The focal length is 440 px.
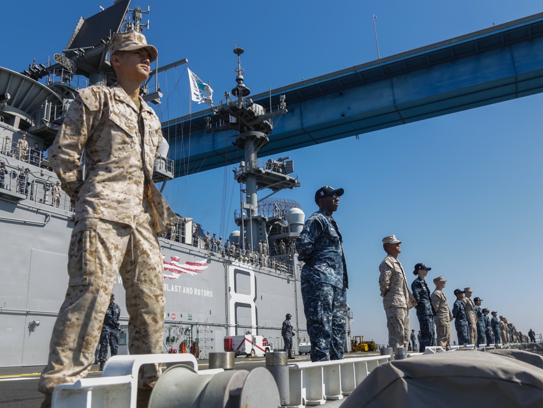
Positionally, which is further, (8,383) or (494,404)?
(8,383)

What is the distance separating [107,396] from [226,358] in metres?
0.72

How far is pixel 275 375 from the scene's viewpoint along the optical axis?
2.58 meters

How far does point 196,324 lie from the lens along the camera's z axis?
1941 cm

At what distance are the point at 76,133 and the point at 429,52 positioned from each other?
20.6 meters

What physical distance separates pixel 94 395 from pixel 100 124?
5.03 ft

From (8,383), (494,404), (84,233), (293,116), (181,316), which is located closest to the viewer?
(494,404)

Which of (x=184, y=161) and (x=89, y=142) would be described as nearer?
(x=89, y=142)

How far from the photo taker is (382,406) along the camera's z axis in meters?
1.28

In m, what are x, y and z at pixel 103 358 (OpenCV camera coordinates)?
(-3.78, 3.47, 9.96)

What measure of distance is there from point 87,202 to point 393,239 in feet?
18.0

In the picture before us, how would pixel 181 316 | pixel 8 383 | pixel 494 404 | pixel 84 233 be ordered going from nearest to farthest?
pixel 494 404, pixel 84 233, pixel 8 383, pixel 181 316

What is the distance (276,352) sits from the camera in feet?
8.96

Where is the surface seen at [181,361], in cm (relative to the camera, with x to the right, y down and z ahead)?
(-38, 66, 187)

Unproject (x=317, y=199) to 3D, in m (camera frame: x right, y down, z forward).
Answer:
(0.49, -0.05, 4.74)

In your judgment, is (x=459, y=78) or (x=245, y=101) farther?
(x=245, y=101)

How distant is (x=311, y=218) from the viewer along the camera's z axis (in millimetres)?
4459

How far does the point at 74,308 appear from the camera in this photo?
6.59 feet

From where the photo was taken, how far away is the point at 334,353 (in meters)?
4.30

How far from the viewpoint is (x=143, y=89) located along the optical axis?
62.5ft

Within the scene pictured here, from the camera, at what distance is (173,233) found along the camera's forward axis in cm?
1976

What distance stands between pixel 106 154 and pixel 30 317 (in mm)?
12475

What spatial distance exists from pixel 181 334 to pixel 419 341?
11853 mm
